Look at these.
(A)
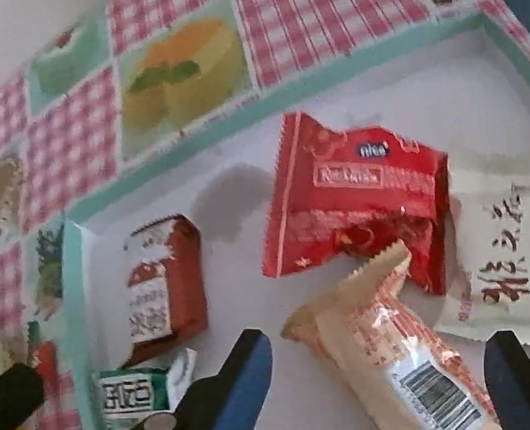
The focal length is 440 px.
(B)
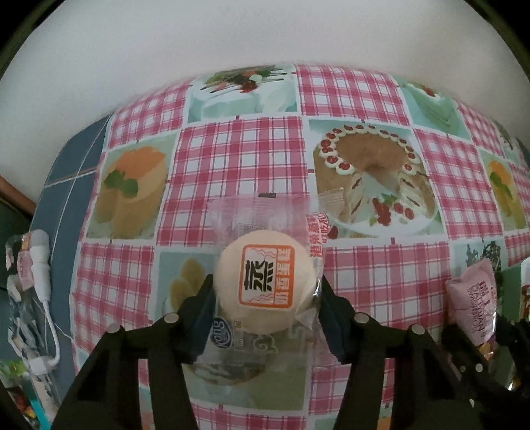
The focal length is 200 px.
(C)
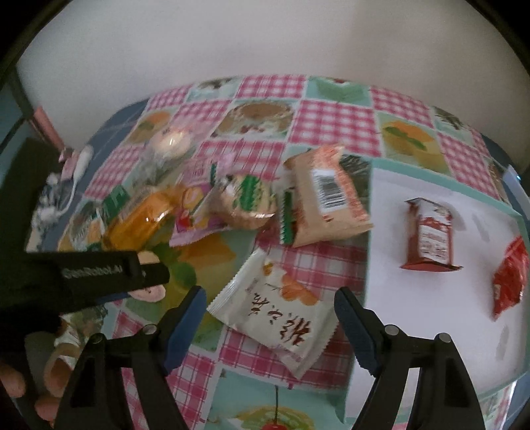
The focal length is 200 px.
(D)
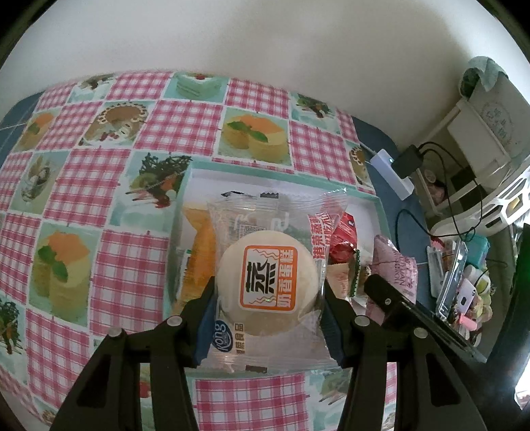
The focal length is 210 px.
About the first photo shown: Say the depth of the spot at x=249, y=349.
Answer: 4.1 in
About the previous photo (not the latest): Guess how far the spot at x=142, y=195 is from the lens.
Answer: 6.7 in
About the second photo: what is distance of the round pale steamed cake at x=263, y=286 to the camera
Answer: 3.6 in
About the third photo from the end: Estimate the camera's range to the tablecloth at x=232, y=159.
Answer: 6.6 in
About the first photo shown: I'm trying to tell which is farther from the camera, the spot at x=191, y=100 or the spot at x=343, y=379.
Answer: the spot at x=191, y=100
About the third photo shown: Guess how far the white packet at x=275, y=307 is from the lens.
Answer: 5.3 in
